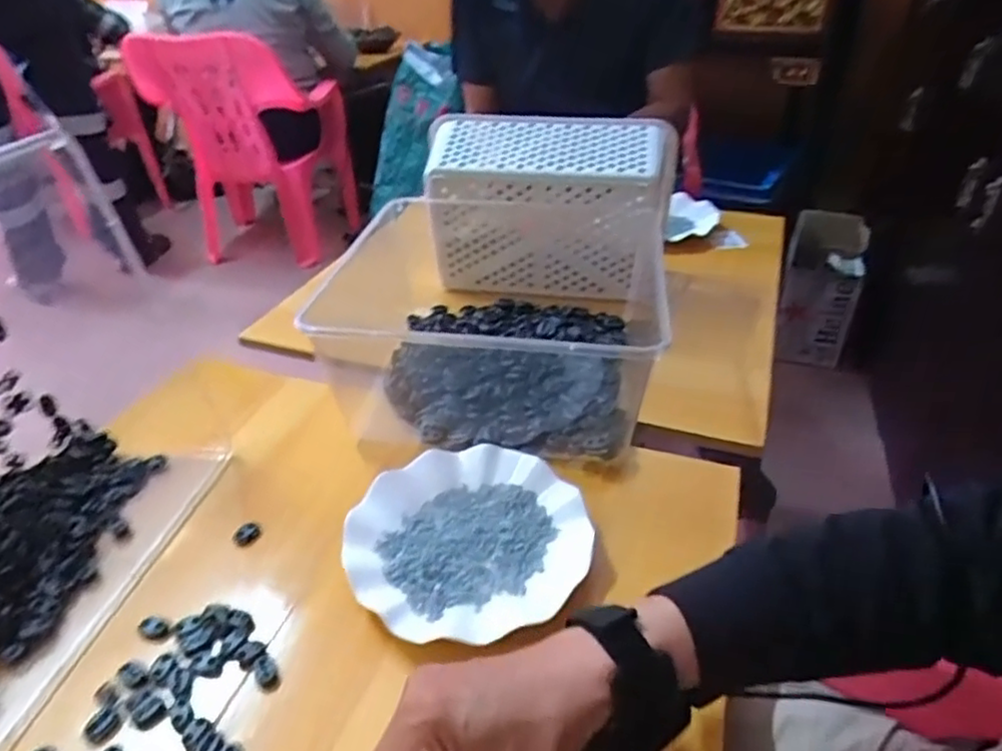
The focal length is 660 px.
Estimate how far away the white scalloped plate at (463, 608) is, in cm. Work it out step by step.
Opposite edges: (341, 544), (594, 544)
True size ≈ 19.7 cm
Size in the image = 594 − 341 = 253 px
Depth = focal length × true size / size in the image = 660 × 19.7 / 253 = 51.4 cm
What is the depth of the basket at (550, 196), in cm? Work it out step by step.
Opposite edges: (424, 191), (671, 191)
True size ≈ 31.0 cm
Size in the image = 671 − 424 = 247 px
Depth = focal length × true size / size in the image = 660 × 31.0 / 247 = 82.8 cm
